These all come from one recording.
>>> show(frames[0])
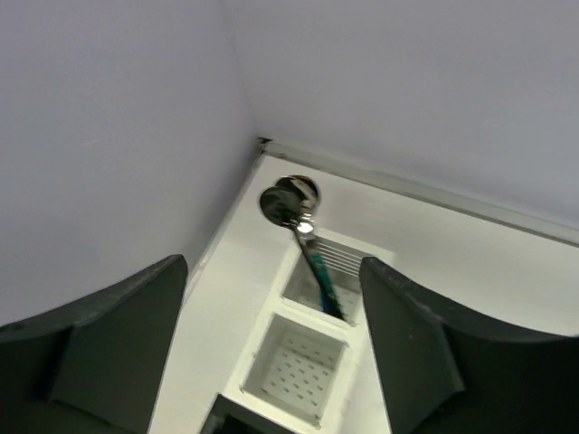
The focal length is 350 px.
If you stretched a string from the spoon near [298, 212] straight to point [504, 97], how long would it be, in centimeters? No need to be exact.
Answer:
25
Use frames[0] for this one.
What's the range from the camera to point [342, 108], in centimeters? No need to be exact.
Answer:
48
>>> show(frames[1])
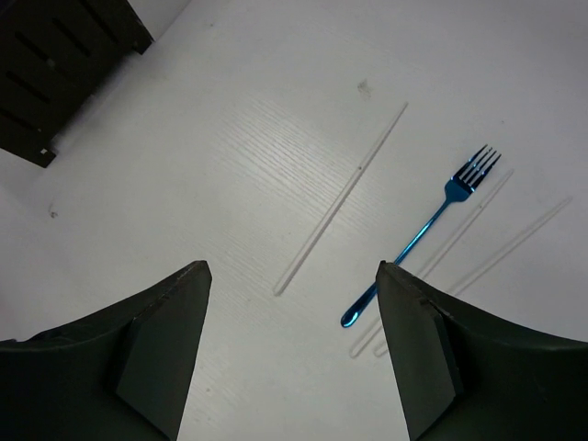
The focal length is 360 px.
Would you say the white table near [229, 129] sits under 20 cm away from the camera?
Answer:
no
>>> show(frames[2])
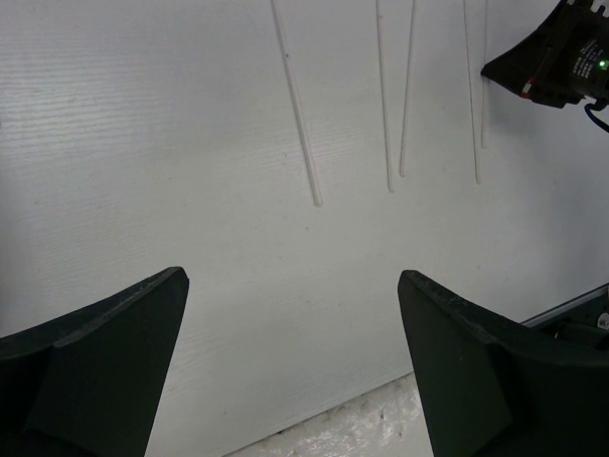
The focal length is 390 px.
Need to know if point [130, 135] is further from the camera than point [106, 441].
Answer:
yes
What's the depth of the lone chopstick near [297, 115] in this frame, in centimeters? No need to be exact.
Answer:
38
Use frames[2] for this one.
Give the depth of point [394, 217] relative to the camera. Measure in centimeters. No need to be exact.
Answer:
43
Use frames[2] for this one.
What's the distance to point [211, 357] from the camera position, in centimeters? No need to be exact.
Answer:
36
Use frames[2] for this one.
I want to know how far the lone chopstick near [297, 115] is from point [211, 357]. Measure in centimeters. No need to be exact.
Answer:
24
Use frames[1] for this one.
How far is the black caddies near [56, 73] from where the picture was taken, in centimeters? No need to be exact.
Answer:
34
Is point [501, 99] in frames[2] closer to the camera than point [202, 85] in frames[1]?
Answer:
no
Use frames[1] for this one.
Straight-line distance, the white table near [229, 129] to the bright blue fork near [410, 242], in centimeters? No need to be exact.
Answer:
22
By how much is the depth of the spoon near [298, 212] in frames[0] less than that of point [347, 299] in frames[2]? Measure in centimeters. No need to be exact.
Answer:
8
